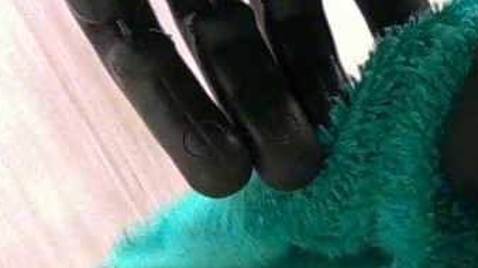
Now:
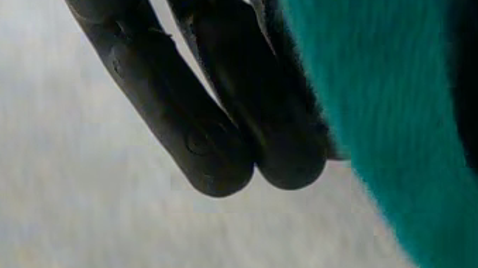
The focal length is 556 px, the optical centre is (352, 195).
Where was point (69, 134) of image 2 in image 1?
out of view
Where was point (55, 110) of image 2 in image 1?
out of view
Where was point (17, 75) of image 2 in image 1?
out of view
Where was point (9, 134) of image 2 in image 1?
out of view
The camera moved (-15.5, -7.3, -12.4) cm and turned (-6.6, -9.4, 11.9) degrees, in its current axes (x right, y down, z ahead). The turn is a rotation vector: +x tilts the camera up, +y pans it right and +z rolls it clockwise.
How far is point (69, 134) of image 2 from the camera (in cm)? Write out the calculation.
In image 1: out of view, so can't triangulate
Depth by eye ≈ 65.8 cm
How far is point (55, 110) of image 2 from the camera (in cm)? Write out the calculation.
In image 1: out of view, so can't triangulate
Depth by eye ≈ 65.8 cm
